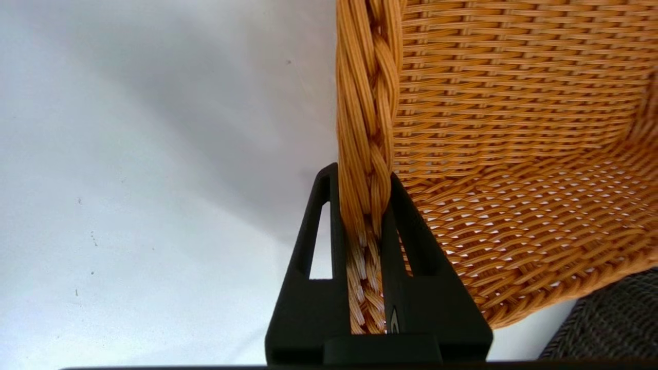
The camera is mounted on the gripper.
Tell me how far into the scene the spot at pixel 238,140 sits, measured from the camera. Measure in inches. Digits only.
6.8

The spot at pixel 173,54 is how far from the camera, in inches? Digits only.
5.7

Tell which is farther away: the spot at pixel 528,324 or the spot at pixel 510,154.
spot at pixel 528,324

